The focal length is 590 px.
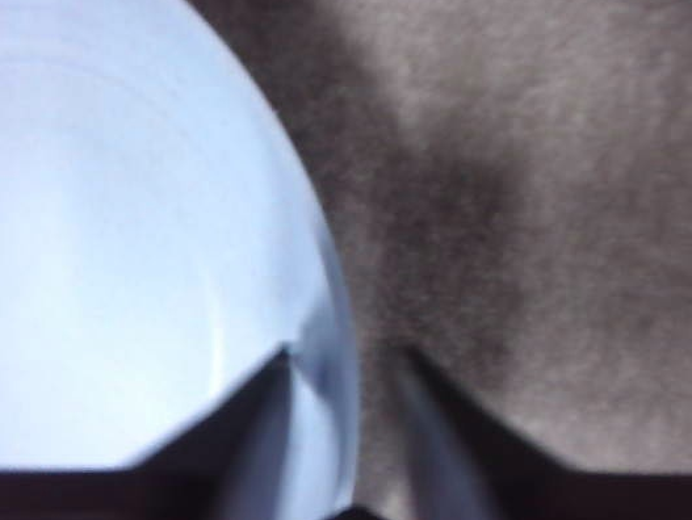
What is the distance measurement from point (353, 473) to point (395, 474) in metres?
0.01

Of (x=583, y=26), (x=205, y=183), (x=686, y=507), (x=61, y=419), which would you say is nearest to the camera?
(x=686, y=507)

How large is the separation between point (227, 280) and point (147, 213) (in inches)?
0.97

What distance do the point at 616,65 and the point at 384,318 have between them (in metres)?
0.07

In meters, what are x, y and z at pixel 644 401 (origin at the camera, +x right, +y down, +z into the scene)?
(0.059, 0.028, 0.119)

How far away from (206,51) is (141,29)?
1.6 centimetres

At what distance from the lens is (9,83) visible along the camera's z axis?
0.14 m

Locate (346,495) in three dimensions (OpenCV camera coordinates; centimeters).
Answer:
(0.0, 5.1, 13.0)

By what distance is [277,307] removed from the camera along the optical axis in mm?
132

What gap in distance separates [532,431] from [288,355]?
2.14 inches

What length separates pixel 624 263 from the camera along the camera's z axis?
0.12 metres

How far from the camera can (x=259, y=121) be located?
0.13 m

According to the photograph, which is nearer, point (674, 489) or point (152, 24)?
point (674, 489)

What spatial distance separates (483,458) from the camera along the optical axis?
0.275 ft

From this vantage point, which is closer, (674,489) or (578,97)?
(674,489)

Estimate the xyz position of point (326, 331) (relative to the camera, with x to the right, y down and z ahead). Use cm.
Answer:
(-0.4, 1.5, 12.7)

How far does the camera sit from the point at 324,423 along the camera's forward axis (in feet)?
0.43

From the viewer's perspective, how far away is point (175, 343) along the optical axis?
141 mm

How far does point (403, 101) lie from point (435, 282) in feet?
0.13

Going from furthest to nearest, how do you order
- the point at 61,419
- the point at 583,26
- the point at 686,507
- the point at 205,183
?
the point at 61,419 > the point at 205,183 > the point at 583,26 > the point at 686,507

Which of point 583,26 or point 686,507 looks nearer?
point 686,507

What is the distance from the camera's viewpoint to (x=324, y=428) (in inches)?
5.11

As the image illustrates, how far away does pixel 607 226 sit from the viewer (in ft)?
0.38
